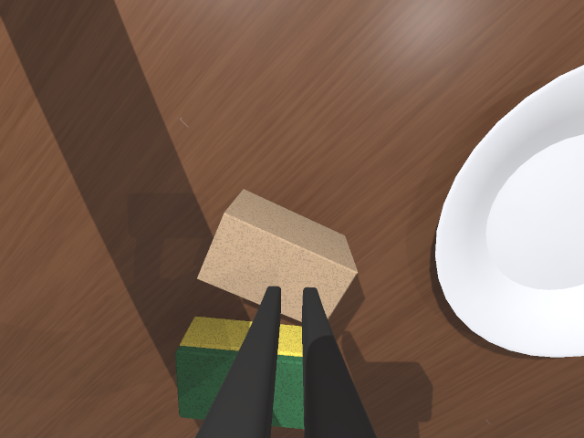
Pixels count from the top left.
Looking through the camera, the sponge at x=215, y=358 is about 17.6 cm away.
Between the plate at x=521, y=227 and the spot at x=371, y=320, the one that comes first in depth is the plate at x=521, y=227.
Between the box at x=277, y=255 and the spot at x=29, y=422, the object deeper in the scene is the spot at x=29, y=422.
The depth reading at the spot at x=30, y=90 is 16.1 cm.
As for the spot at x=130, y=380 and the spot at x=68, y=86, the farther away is the spot at x=130, y=380.
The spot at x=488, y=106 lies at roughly 15.6 cm from the camera.
